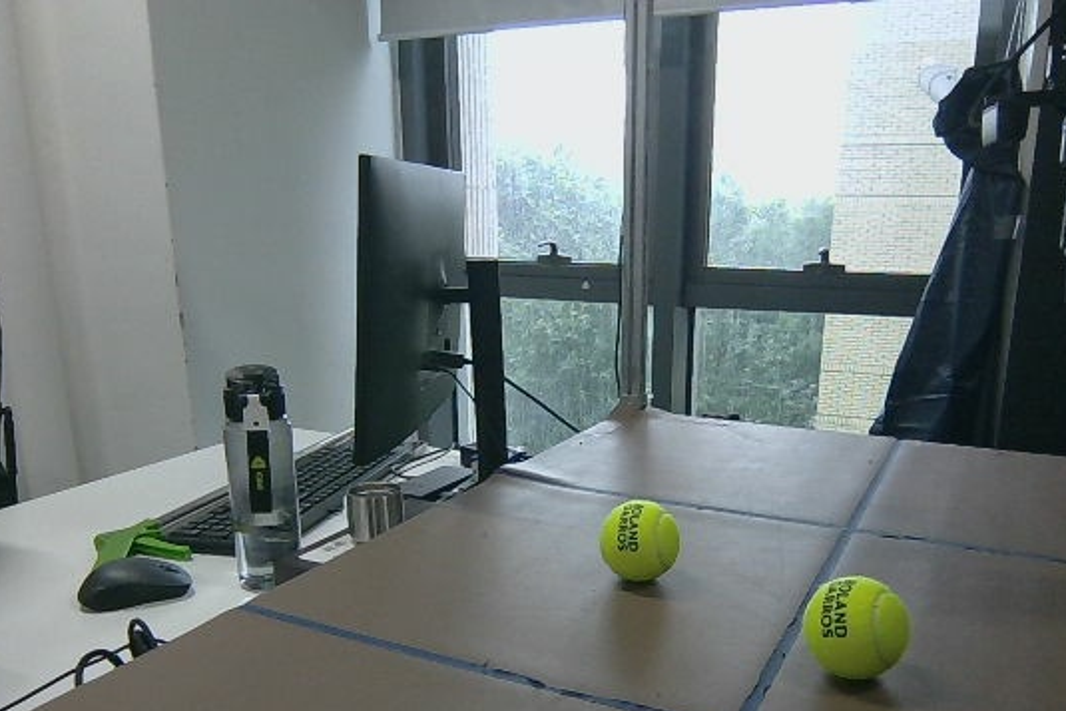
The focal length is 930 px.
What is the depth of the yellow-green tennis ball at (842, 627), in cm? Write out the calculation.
Actual span ≈ 6.8 cm
Edge pixels: (803, 627), (909, 627)
Span in pixels = 909 - 803 = 106 px
Depth = focal length * actual span / span in pixels = 930 * 6.8 / 106 = 59.7 cm
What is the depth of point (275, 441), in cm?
100.0
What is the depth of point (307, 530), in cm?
117.8
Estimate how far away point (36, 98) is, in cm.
242.7
